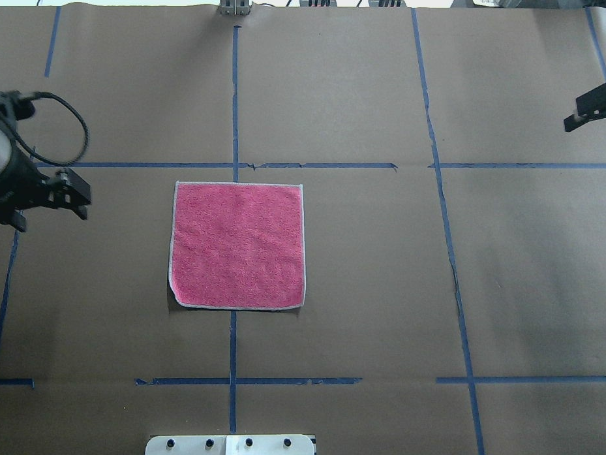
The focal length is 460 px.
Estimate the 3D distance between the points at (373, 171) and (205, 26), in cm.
49.5
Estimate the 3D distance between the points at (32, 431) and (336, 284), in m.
0.56
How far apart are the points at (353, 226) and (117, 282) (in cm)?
44.4
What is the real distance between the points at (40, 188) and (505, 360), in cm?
77.8
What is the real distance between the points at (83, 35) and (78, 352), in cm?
67.6
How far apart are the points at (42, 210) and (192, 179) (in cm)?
28.8
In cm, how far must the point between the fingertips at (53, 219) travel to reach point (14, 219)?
5.0
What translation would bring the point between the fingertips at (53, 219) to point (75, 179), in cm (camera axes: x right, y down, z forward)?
5.9, -5.2, -7.2
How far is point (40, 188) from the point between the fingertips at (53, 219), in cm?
10.9
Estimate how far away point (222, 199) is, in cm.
86.8
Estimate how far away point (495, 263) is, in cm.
82.9
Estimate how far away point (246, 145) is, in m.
0.91
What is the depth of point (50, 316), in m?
0.79
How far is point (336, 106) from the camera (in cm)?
94.6
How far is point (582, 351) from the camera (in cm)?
78.4
